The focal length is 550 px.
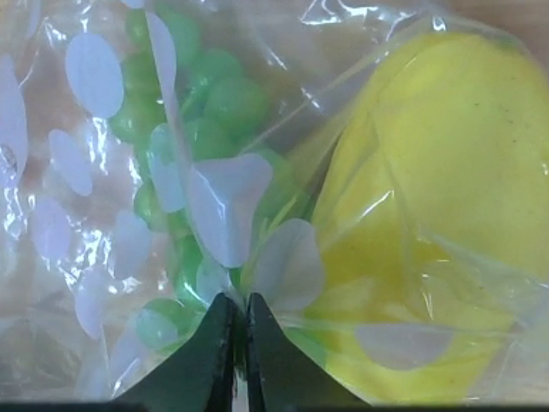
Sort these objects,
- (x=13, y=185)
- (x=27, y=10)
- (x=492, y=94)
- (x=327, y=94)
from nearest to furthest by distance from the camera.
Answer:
(x=492, y=94), (x=327, y=94), (x=27, y=10), (x=13, y=185)

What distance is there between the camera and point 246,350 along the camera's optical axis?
11.8cm

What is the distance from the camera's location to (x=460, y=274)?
15.1 cm

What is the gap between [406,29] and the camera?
6.86 inches

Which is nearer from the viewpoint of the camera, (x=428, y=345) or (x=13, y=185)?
(x=428, y=345)

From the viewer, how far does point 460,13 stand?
0.172 meters

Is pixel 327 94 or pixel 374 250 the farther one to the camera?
pixel 327 94

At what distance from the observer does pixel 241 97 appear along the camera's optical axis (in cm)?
18.6

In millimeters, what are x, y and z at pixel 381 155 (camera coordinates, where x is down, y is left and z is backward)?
(-13, -27, -143)

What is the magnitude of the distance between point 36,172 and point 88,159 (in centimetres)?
3.4

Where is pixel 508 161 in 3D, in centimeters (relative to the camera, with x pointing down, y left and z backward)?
(-1.1, -5.9, -14.2)

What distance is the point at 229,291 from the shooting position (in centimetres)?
15.3

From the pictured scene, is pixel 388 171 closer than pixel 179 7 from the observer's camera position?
Yes

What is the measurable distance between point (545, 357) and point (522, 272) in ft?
0.169

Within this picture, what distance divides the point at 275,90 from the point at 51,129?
101 mm

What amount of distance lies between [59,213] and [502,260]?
179mm

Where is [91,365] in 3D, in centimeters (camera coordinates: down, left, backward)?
(7.7, 8.8, -25.6)

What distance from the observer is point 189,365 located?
0.306ft

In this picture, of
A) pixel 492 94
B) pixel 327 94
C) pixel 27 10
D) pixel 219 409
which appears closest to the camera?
pixel 219 409

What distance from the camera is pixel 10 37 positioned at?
0.223 meters

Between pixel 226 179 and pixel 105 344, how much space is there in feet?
0.420

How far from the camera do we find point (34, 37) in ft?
0.716

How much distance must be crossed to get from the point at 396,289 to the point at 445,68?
5.9 centimetres
